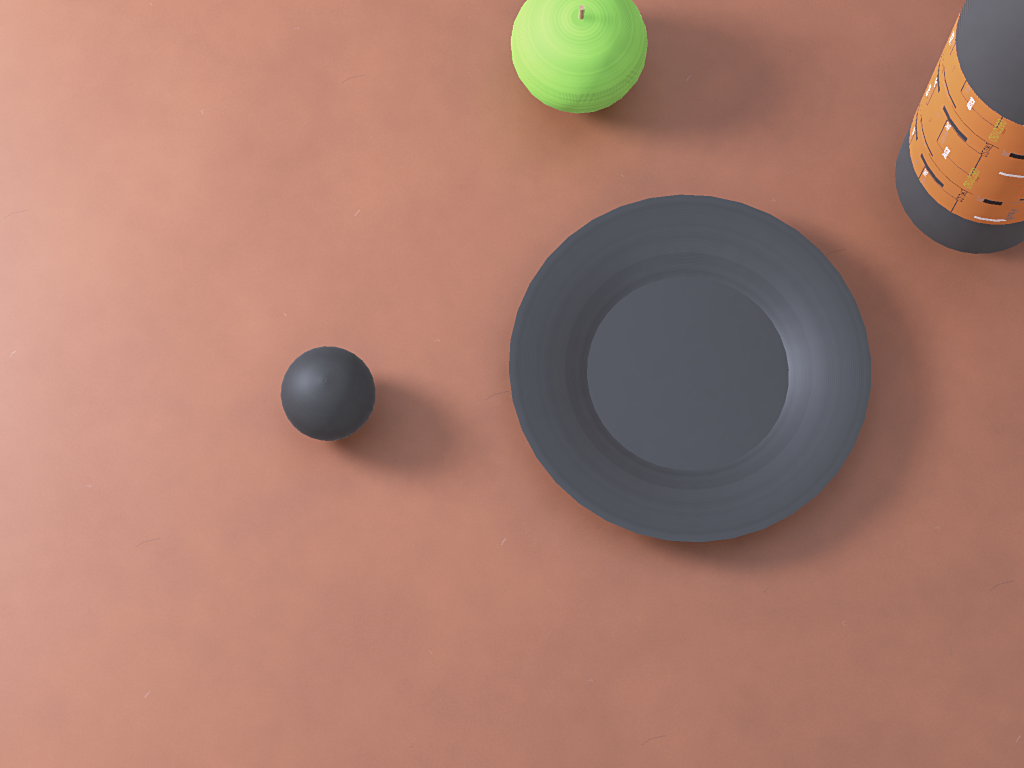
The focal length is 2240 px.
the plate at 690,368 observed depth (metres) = 1.032
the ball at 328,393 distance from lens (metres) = 0.989
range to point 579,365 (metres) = 1.030
